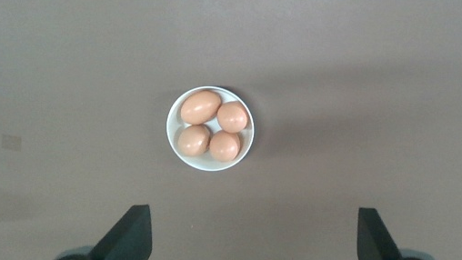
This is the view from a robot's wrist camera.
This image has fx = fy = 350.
does the tool need to go right to center on the smooth egg at (225,145) no
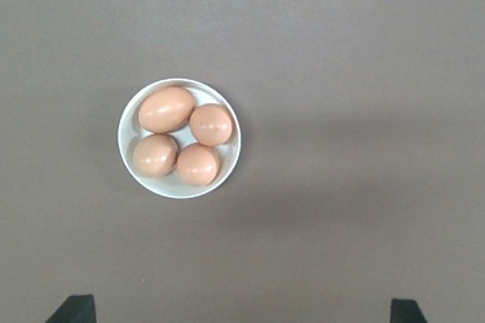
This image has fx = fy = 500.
does the tool need to go right to center on the bowl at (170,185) no
